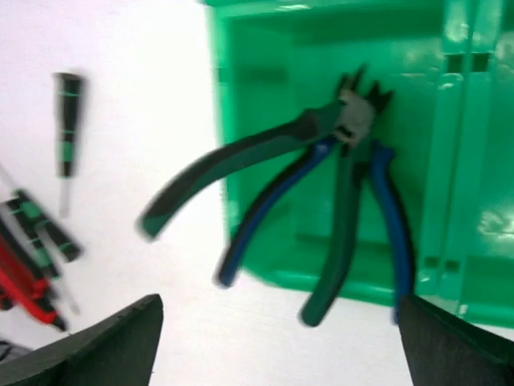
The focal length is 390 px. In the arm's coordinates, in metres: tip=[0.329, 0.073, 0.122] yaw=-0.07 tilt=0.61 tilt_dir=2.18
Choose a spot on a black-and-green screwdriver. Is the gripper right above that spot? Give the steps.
Black-and-green screwdriver: pixel (70, 82)
Spot straight below the gripper: (343, 227)
Gap right in the picture ≈ -0.247 m
Gap up in the picture ≈ 0.082 m
Picture right, in the arm's axes = (cos(yaw), sin(yaw)) = (cos(-0.07), sin(-0.07)) = (0.998, -0.070)
Picture up, in the arm's axes = (-sin(yaw), cos(yaw)) = (0.070, 0.998)
Move = gap right * picture right + gap up * picture up = -0.247 * (0.998, -0.070) + 0.082 * (0.070, 0.998) = (-0.241, 0.099) m
Goal = tip + move = (0.329, 0.073) + (-0.241, 0.099) = (0.088, 0.172) m
Distance to move = sqrt((-0.241)^2 + 0.099^2) = 0.261 m
Lined up (within 0.02 m)? 0.261 >= 0.02, so no
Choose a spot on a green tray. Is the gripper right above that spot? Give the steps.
Green tray: pixel (452, 125)
Spot straight below the gripper: (343, 227)
Gap right in the picture ≈ 0.052 m
Gap up in the picture ≈ 0.062 m
Picture right, in the arm's axes = (cos(yaw), sin(yaw)) = (cos(-0.07), sin(-0.07)) = (0.998, -0.070)
Picture up, in the arm's axes = (-sin(yaw), cos(yaw)) = (0.070, 0.998)
Move = gap right * picture right + gap up * picture up = 0.052 * (0.998, -0.070) + 0.062 * (0.070, 0.998) = (0.056, 0.058) m
Goal = tip + move = (0.329, 0.073) + (0.056, 0.058) = (0.385, 0.131) m
Distance to move = sqrt(0.056^2 + 0.058^2) = 0.081 m
Lined up (within 0.02 m)? 0.081 >= 0.02, so no
